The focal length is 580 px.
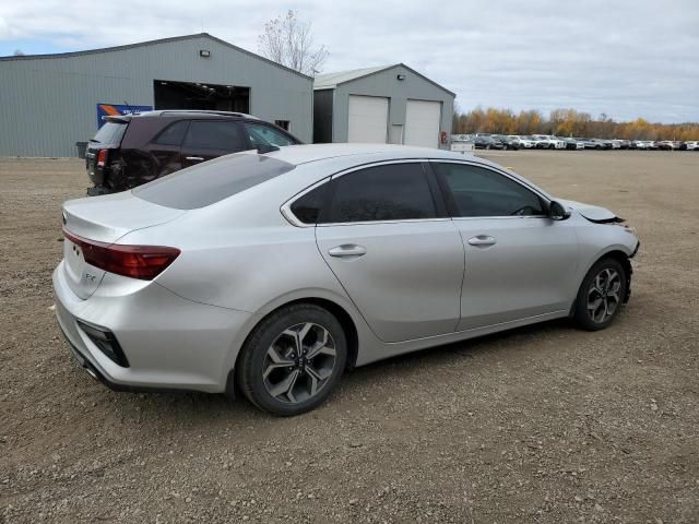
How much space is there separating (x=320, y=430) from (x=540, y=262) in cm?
220

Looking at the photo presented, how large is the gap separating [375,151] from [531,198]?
1387 mm

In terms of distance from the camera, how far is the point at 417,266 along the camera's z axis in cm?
383

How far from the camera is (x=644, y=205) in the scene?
46.0 ft

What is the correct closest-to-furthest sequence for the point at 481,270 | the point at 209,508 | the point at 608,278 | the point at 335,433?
the point at 209,508 < the point at 335,433 < the point at 481,270 < the point at 608,278

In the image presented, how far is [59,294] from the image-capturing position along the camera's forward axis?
3.48 metres

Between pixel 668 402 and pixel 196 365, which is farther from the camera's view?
pixel 668 402

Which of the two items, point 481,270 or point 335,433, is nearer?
point 335,433

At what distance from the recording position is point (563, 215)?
4.62 m

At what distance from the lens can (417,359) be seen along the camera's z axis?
174 inches

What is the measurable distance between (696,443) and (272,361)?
2.47 metres

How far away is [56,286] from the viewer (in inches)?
142

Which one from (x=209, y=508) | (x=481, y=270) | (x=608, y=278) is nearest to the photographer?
(x=209, y=508)

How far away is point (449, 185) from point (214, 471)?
2.46 metres

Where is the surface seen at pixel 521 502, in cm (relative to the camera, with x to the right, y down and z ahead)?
(83, 116, 282)

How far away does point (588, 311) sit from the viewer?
16.3 ft

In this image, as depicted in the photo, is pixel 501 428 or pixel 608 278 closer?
pixel 501 428

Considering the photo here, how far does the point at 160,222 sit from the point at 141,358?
74 cm

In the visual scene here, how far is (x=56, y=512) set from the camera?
2.66 meters

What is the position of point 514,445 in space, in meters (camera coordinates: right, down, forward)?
(0.93, 1.03, 3.28)

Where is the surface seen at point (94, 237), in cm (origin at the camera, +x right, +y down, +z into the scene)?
(-138, -13, 317)

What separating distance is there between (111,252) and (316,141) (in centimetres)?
3434

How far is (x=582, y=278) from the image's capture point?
4.87 m
